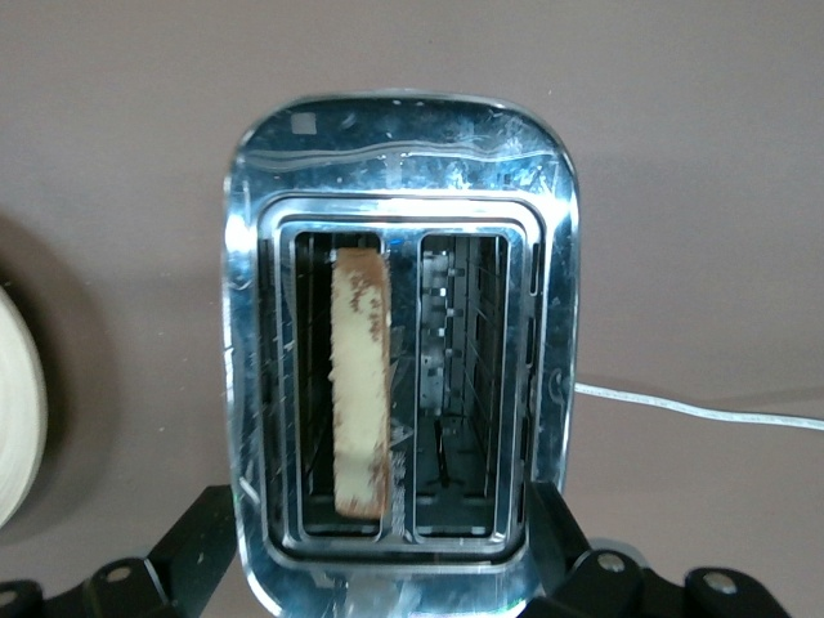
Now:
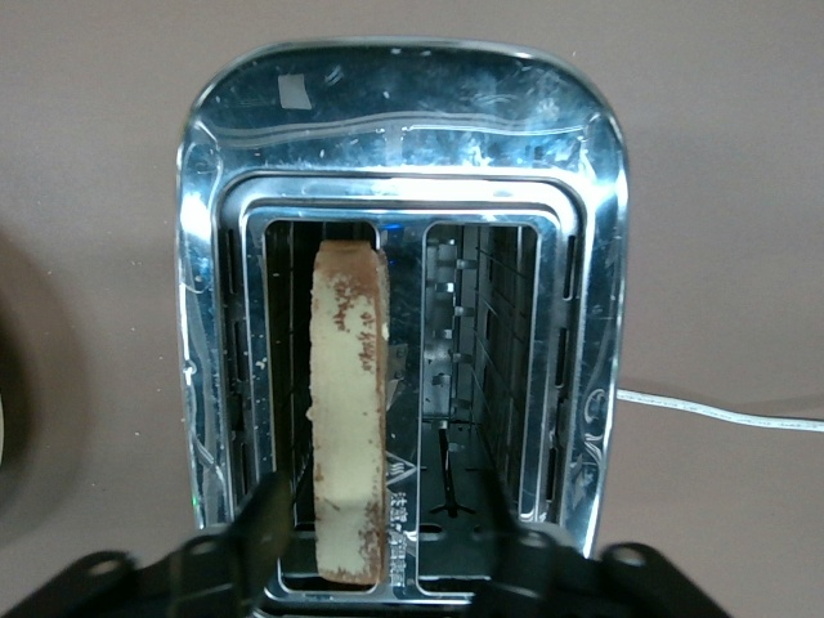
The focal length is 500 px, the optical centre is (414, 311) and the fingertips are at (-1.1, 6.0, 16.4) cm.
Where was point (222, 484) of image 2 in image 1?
[254, 447]
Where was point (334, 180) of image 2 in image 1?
[348, 201]
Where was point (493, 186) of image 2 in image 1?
[473, 204]
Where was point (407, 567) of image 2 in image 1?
[406, 517]
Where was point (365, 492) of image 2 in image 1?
[373, 435]
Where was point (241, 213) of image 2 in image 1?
[275, 226]
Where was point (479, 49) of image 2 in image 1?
[461, 100]
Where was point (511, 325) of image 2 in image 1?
[493, 320]
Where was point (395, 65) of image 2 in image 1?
[396, 112]
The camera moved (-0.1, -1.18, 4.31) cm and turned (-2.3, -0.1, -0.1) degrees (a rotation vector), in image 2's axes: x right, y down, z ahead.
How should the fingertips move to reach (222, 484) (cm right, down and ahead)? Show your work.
In image 1: (254, 447)
Lens distortion: small
With the camera's turn undone = (254, 447) rotated by (2.3, 0.1, 0.1) degrees = (256, 425)
Parallax in y = 425 - 484 = -59 px
Pixels from centre = 425 - 311 = 114 px
Depth = (focal length · move down - pixels from centre · move ahead) / parallax = (500 · (-1.18) - 114 · 4.31) / (-59) = (-590 - 491.34) / (-59) = -1081.34 / (-59) = 18.3 cm
Right of the camera = (x - centre x) · depth / focal length = (222 - 414) · 18.3 / 500 = -7.0 cm
Down from the camera = (y - centre y) · depth / focal length = (484 - 311) · 18.3 / 500 = 6.3 cm
Offset = (right, down, depth) - fingertips = (-7.0, 6.3, 18.3) - (-1.1, 6.0, 16.4) = (-5.9, 0.3, 1.9) cm
Would the fingertips close on that exact spot? no
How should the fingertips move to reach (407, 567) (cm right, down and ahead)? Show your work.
In image 1: (406, 517)
Lens distortion: small
With the camera's turn undone = (406, 517) rotated by (2.3, 0.1, 0.1) degrees = (407, 494)
Parallax in y = 494 - 567 = -73 px
Pixels from centre = 494 - 311 = 183 px
Depth = (focal length · move down - pixels from centre · move ahead) / parallax = (500 · (-1.18) - 183 · 4.31) / (-73) = (-590 - 788.73) / (-73) = -1378.73 / (-73) = 18.9 cm
Right of the camera = (x - centre x) · depth / focal length = (407 - 414) · 18.9 / 500 = -0.3 cm
Down from the camera = (y - centre y) · depth / focal length = (567 - 311) · 18.9 / 500 = 9.7 cm
Offset = (right, down, depth) - fingertips = (-0.3, 9.7, 18.9) - (-1.1, 6.0, 16.4) = (0.8, 3.7, 2.5) cm
Would the fingertips close on that exact spot? no
